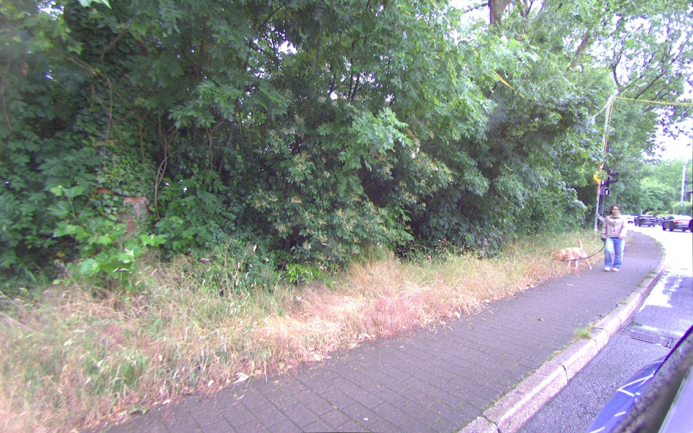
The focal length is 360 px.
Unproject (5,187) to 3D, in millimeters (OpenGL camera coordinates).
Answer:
(-3130, 226, -3334)

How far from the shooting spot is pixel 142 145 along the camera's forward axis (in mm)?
4042

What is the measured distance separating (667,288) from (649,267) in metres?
2.41

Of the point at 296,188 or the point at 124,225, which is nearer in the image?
the point at 124,225

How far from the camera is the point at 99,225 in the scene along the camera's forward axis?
11.6 feet

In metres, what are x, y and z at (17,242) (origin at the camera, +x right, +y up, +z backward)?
(-2.99, -0.26, -3.30)

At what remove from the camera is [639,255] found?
38.7 feet

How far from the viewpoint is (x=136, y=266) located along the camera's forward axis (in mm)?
3616

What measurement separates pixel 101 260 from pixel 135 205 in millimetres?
1060

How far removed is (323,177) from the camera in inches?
195

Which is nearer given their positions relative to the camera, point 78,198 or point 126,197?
point 78,198

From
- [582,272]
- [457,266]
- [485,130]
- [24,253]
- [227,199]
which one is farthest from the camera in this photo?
[582,272]

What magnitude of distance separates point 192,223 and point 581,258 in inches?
358

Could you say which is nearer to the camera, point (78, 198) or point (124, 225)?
point (78, 198)

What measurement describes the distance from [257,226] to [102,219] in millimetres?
1861

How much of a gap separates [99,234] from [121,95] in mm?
1336

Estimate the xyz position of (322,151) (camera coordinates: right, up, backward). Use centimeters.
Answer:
(-27, 80, -492)

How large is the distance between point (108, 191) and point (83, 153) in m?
0.43

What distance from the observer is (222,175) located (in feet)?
15.6

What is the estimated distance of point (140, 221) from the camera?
4095mm

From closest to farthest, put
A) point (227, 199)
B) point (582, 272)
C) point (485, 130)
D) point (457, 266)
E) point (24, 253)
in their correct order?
point (24, 253) < point (227, 199) < point (457, 266) < point (485, 130) < point (582, 272)

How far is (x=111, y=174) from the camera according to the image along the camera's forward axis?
12.7ft

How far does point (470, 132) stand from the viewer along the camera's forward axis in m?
6.71
